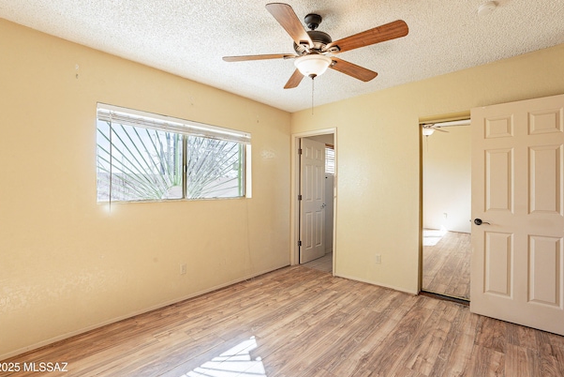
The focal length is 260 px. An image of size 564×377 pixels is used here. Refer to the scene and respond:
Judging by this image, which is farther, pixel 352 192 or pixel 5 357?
pixel 352 192

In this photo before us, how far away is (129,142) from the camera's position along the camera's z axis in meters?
2.77

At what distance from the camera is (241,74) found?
297cm

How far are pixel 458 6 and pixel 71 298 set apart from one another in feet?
12.8

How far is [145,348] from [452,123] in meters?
3.97

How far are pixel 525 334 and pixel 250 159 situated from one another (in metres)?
3.53

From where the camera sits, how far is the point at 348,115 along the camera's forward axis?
380 centimetres

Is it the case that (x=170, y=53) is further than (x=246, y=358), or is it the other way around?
(x=170, y=53)

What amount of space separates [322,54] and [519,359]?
2741 millimetres

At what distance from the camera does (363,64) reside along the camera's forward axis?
8.75 ft

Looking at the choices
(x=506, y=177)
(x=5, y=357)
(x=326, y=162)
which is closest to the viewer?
(x=5, y=357)

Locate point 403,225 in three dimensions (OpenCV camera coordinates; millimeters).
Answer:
(1561, 475, 3329)

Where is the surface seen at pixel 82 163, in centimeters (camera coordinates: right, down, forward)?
(-181, -23, 240)

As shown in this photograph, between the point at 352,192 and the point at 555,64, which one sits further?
the point at 352,192

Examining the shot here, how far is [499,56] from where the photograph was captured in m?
2.54

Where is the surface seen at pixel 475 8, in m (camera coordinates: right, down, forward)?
(1.40, -1.30, 1.85)

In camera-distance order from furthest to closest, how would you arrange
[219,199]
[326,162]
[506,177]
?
[326,162], [219,199], [506,177]

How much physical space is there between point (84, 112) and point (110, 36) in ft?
2.33

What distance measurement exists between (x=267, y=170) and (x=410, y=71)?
2.32 m

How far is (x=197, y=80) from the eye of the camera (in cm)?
316

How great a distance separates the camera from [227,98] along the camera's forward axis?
11.7ft

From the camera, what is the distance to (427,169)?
4288 mm

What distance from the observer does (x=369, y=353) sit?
83.1 inches
